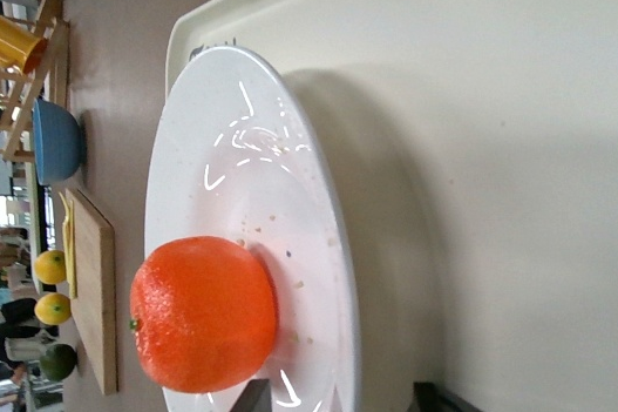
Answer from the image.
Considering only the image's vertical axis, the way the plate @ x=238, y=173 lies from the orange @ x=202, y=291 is up.
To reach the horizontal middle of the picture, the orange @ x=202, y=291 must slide right.
